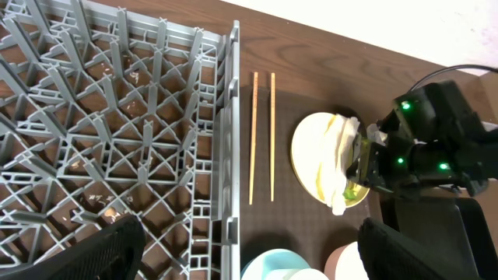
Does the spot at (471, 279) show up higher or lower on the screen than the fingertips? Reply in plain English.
The spot at (471, 279) is lower in the camera image.
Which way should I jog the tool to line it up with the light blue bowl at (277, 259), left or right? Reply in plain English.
The lateral correction needed for the light blue bowl at (277, 259) is to the right.
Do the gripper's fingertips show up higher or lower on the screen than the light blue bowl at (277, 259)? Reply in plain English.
The gripper's fingertips are higher in the 2D image.
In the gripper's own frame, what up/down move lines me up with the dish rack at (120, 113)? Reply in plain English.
For the arm to point straight at the dish rack at (120, 113), its up/down shift in the gripper's own frame is 5.3 centimetres down.
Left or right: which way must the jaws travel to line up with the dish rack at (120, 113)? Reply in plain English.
The lateral correction needed for the dish rack at (120, 113) is to the left.
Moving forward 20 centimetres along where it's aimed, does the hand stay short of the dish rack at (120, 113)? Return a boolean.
True
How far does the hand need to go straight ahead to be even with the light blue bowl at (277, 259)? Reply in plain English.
In the gripper's forward direction, the gap from the tips to the light blue bowl at (277, 259) measures 16.9 centimetres.
